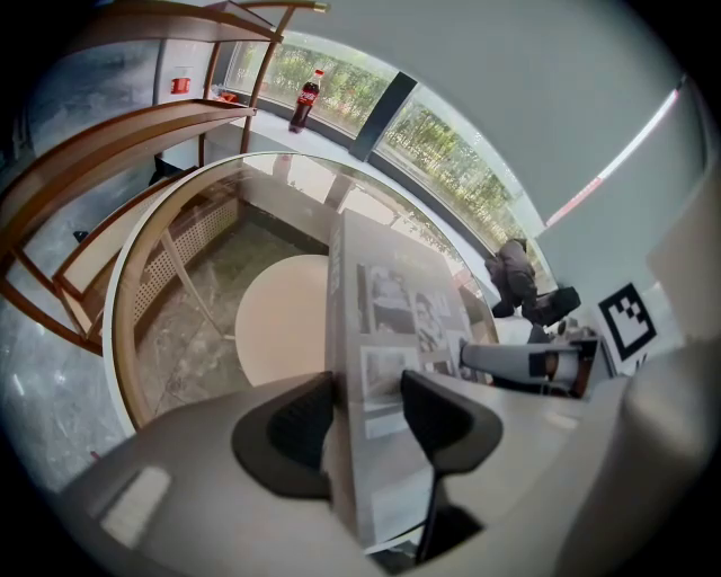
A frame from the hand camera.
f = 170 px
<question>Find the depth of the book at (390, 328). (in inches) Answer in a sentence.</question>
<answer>I'd estimate 4.5 inches.</answer>
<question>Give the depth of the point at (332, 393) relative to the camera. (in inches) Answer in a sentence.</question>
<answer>It's roughly 3.7 inches from the lens.</answer>
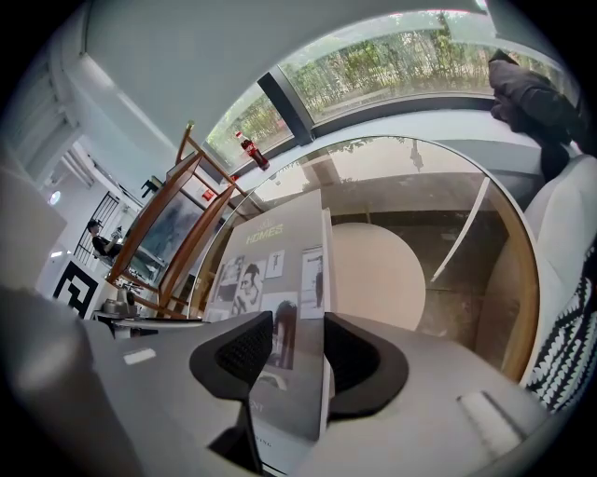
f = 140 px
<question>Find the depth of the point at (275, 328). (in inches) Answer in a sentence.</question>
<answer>I'd estimate 4.3 inches.</answer>
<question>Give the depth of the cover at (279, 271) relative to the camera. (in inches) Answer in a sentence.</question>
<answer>It's roughly 5.1 inches from the lens.</answer>
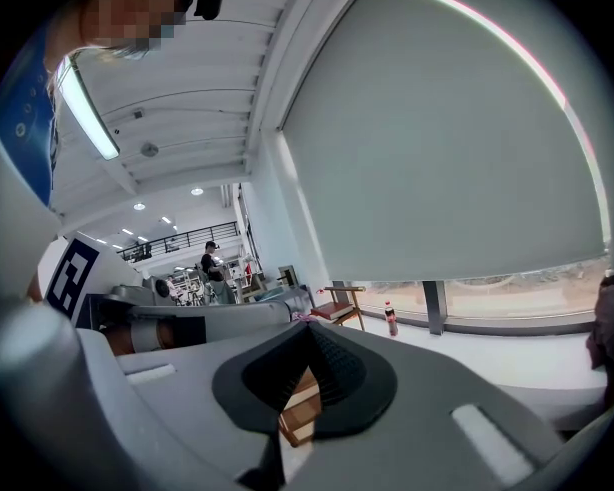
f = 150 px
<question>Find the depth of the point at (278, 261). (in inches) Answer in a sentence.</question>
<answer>I'd estimate 80.4 inches.</answer>
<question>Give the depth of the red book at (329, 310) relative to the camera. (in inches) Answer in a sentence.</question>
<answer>It's roughly 32.5 inches from the lens.</answer>
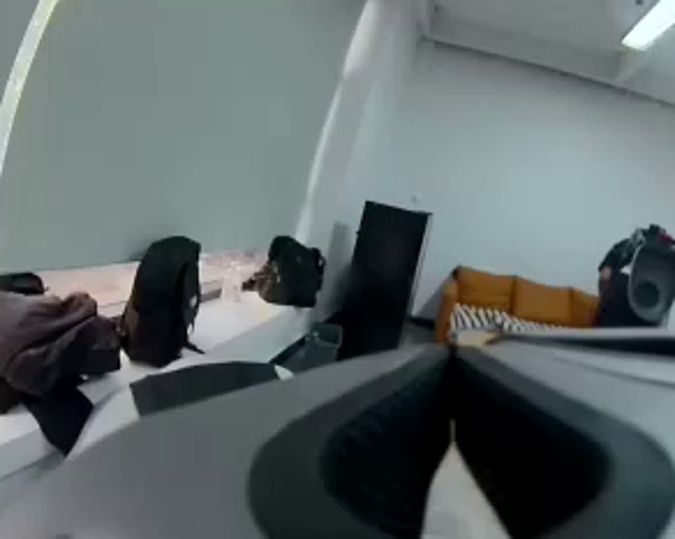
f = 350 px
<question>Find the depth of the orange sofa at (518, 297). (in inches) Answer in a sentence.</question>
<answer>I'd estimate 108.0 inches.</answer>
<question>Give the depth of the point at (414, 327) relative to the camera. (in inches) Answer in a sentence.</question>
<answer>It's roughly 125.9 inches from the lens.</answer>
